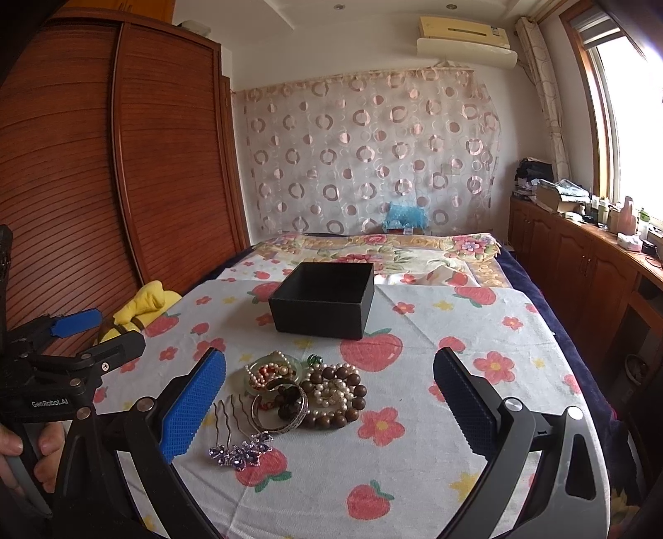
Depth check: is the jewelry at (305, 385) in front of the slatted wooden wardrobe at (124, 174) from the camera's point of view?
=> Yes
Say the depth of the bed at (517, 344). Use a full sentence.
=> The bed at (517, 344) has a depth from the camera of 10.4 inches.
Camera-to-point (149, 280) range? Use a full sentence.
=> In camera coordinates, point (149, 280) has a depth of 33.0 inches.
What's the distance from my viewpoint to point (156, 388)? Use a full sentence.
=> The depth at point (156, 388) is 10.2 inches.
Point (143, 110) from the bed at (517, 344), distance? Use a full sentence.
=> A string stretched from point (143, 110) to the bed at (517, 344) would measure 52.9 inches.
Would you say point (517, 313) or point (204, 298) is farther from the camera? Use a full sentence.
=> Of point (517, 313) and point (204, 298), the camera is farther from point (204, 298).
